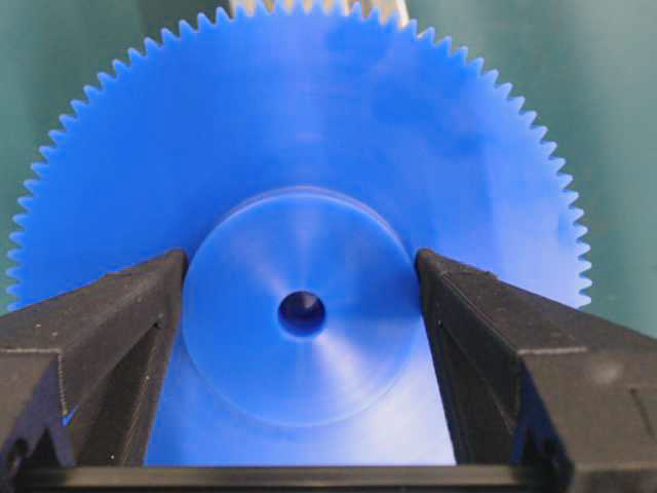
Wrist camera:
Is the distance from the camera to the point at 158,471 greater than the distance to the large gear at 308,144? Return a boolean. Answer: False
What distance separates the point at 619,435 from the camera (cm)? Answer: 7.5
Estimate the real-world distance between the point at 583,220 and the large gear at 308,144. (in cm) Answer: 13.5
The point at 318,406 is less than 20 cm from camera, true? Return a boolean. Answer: True
